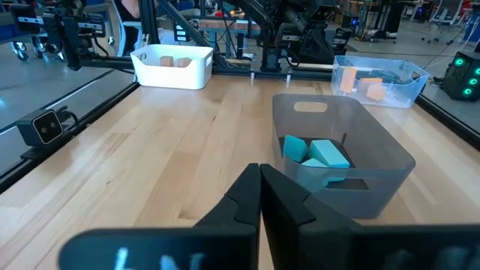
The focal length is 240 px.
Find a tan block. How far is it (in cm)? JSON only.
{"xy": [377, 90], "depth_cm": 57.7}
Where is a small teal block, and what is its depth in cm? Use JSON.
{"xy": [324, 152], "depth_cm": 34.8}
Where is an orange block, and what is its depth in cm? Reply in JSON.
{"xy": [347, 82], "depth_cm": 58.8}
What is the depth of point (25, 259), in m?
0.236
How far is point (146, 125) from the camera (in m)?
0.475
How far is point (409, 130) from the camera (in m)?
0.487
